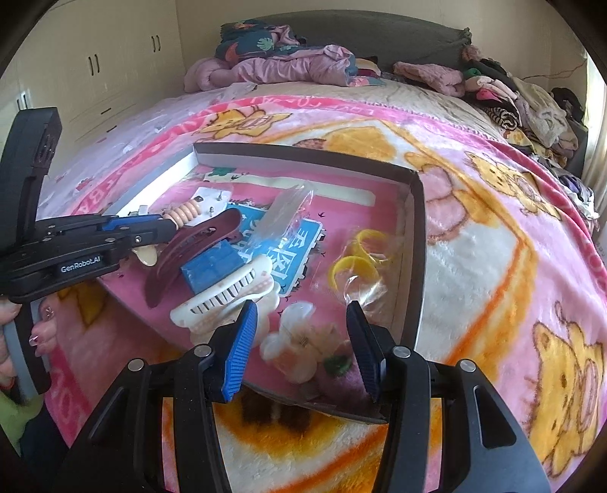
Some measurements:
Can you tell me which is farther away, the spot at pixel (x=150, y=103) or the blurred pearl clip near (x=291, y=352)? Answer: The spot at pixel (x=150, y=103)
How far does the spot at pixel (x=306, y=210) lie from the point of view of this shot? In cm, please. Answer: 22.4cm
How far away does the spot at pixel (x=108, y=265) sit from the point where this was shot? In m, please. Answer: 0.102m
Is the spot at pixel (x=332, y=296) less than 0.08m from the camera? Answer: No
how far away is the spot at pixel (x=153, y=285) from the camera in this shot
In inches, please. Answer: 6.1in
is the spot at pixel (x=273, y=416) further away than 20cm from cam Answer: No
